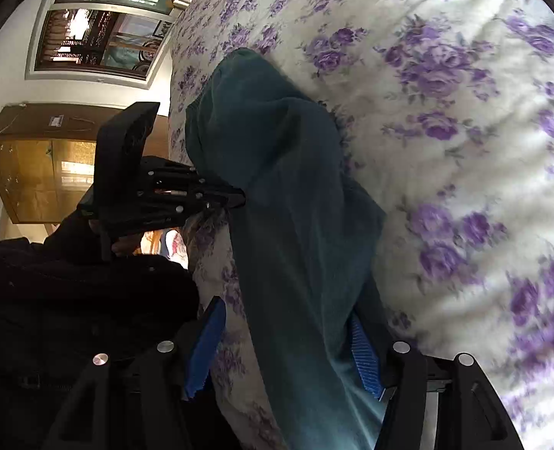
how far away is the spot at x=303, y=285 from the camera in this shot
0.16 m
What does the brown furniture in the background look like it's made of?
Wood, it seems.
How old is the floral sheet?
Can't tell from the photo.
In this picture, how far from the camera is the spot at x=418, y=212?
0.11 m
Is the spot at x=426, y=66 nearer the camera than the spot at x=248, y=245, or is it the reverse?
The spot at x=426, y=66
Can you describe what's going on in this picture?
A black gripper is over a crumpled dark teal cloth lying on a white sheet with purple flowers, with another black robotic gripper reaching in from the left and a window and wooden furniture in the background.
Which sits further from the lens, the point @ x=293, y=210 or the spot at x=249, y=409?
The spot at x=249, y=409
